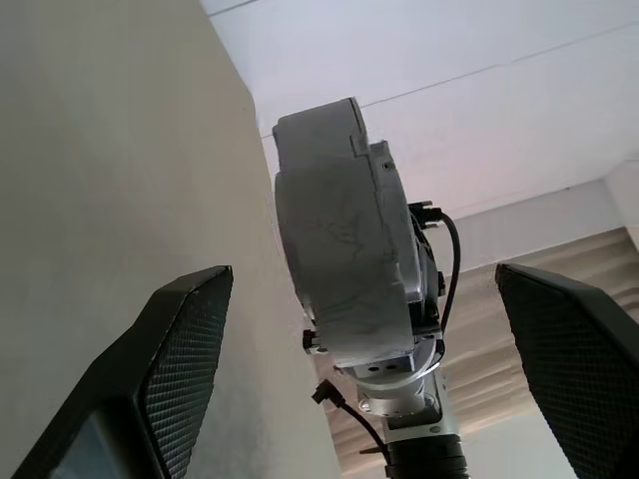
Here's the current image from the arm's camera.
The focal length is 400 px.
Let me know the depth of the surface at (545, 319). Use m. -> 0.081 m.
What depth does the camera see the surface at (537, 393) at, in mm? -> 86 mm.
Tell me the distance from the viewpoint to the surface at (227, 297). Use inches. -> 3.9 in.
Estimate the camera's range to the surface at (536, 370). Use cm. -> 8.6 cm.
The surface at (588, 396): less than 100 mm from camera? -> Yes.
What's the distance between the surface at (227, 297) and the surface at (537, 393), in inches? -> 3.0 in.
